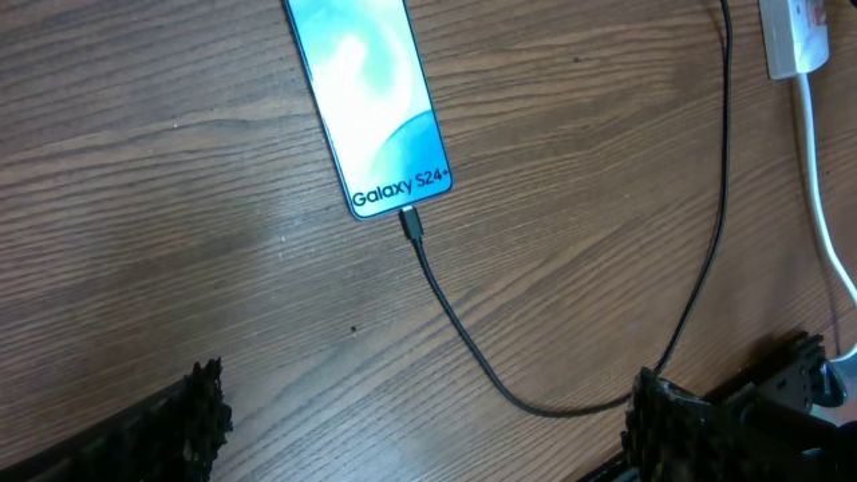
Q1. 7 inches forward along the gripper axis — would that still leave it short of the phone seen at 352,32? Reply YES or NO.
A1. YES

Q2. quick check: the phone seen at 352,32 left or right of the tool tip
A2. Left

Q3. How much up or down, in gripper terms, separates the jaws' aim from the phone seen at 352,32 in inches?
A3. Up by 2.8 inches

